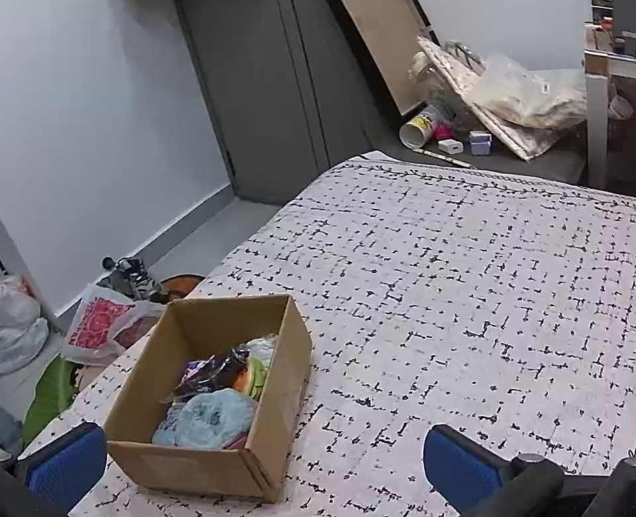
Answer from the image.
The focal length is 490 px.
Q: Compute the depth of pixel column 177, row 70 in camera coordinates.
A: 1.65 meters
Q: How far does pixel column 6, row 396 sit from pixel column 432, row 451?
A: 1.51 meters
Q: distance pixel column 623, row 104 and pixel column 177, row 70
A: 1.43 meters
Q: From pixel column 201, row 210, how far is pixel column 139, row 169?
A: 0.32 meters
Q: Report the depth value at pixel column 432, row 451.
A: 0.12 meters
Q: How far does pixel column 185, row 451 lie from the point of view of this shot?
A: 0.36 meters
Q: What distance is pixel column 201, row 210 from the camera at?
A: 1.85 meters
Q: Quick one: pixel column 6, row 396 nearer the lens than pixel column 139, row 169? Answer yes or no.
A: Yes
